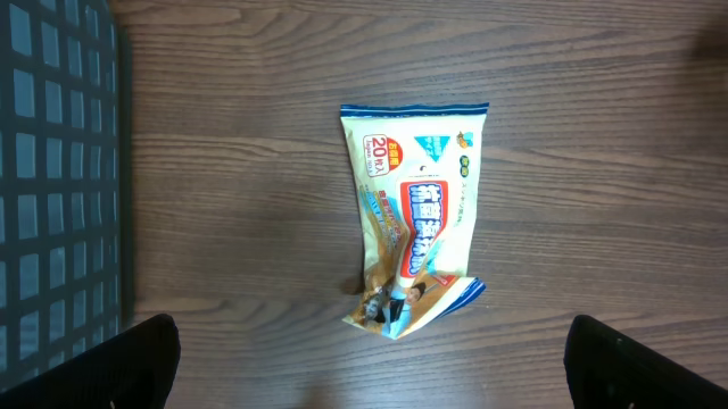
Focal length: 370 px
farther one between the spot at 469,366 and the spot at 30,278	The spot at 469,366
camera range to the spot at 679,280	37.5 cm
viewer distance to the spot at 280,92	35.6 cm
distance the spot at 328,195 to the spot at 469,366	22.5 cm
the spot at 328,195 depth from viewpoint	36.2 cm
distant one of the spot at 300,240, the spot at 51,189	The spot at 300,240
